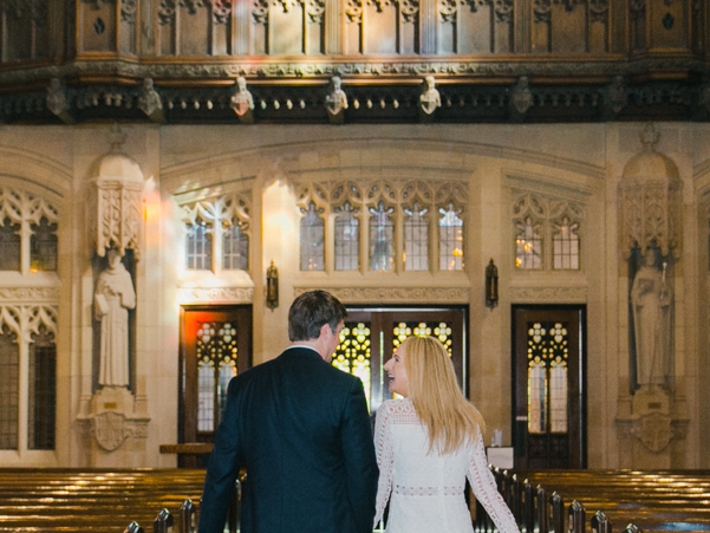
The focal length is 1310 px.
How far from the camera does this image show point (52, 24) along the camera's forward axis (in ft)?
46.3

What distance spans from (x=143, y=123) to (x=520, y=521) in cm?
714

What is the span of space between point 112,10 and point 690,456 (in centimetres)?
798

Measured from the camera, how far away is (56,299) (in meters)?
15.5

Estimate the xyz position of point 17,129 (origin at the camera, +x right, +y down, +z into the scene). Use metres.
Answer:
(-3.96, -1.60, 15.48)

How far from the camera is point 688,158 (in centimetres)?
1510

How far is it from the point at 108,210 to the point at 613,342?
5938mm

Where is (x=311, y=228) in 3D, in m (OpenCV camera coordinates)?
(-0.52, -0.44, 15.61)

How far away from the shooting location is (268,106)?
48.3 feet

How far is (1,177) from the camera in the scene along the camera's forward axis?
15.5 m

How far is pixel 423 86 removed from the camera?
14.2 m

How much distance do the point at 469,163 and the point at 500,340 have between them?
2.10 metres

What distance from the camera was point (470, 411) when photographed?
4584 millimetres

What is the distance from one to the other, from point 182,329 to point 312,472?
37.3ft

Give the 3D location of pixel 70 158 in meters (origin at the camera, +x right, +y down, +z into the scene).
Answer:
(-3.33, -1.25, 15.42)

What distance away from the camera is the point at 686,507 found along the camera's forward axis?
717cm

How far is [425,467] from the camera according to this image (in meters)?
4.52

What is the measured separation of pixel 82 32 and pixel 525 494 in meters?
7.07
